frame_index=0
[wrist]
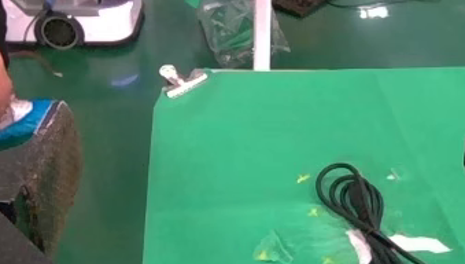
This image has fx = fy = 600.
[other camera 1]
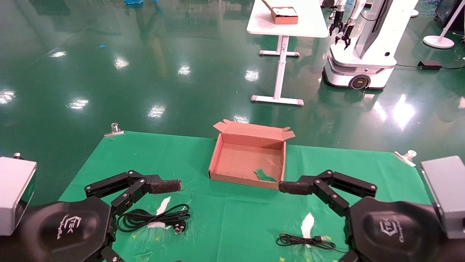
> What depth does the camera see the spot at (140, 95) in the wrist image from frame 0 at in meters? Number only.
2.19
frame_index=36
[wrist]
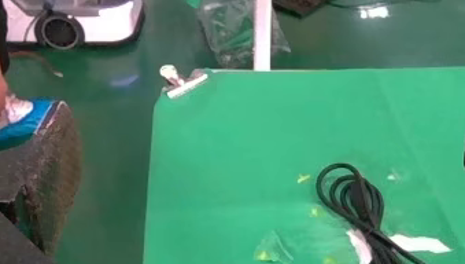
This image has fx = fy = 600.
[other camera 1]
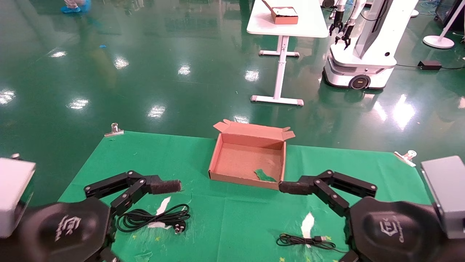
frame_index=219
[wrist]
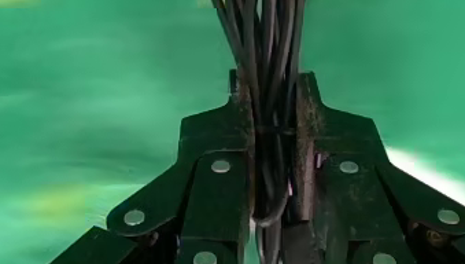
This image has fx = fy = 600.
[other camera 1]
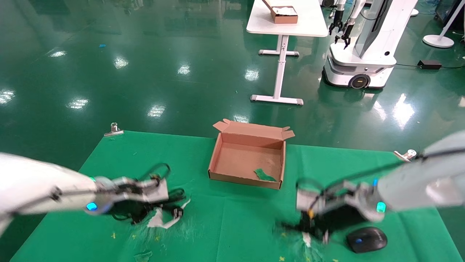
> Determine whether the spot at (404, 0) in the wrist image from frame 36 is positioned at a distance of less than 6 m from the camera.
yes
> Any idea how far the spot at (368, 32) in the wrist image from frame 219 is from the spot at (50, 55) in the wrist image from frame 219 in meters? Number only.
0.11
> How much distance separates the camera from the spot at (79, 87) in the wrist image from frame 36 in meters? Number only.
2.23
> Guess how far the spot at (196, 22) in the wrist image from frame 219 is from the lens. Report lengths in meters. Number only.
0.19
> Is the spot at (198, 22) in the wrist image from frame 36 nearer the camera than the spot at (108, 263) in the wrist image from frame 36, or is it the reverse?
spot at (108, 263) in the wrist image from frame 36
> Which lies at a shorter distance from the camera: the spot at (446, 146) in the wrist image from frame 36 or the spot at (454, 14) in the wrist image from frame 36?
spot at (446, 146) in the wrist image from frame 36
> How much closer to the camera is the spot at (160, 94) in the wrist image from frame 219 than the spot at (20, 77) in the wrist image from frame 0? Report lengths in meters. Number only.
2.07
